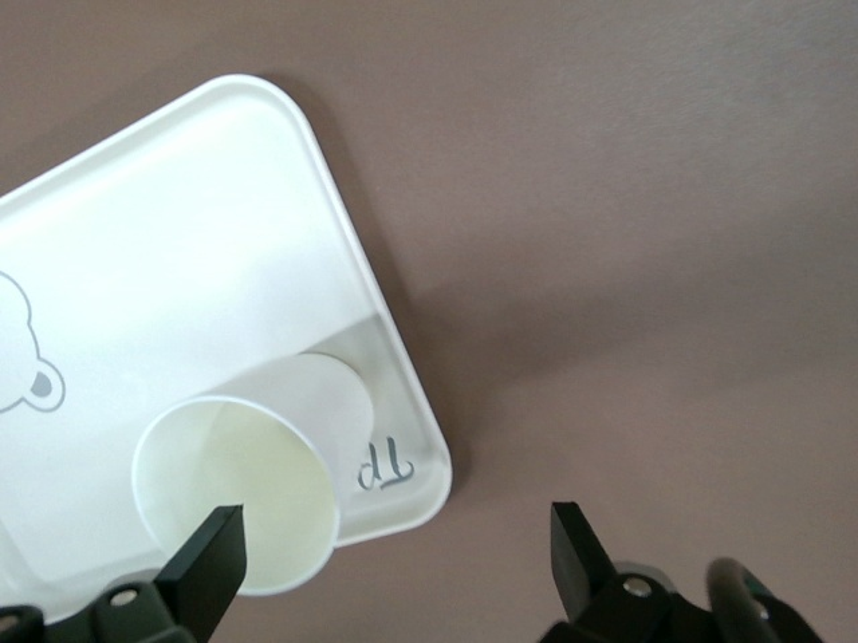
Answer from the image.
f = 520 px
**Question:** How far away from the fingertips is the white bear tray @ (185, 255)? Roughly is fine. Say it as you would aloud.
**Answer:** one hundred sixty-two millimetres

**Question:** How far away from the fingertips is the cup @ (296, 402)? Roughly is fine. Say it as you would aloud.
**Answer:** fifty-three millimetres

